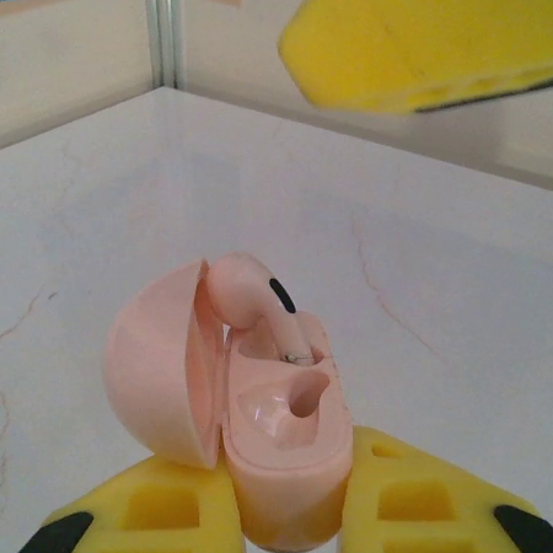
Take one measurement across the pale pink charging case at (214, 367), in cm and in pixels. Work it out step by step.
Actual size ~ 4.3 cm
Endpoints: (135, 297), (344, 483)
Apparent size = sqrt((344 - 135)**2 + (483 - 297)**2) = 280 px
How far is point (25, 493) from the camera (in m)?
0.231
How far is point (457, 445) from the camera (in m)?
0.271
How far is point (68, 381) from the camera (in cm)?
28.5
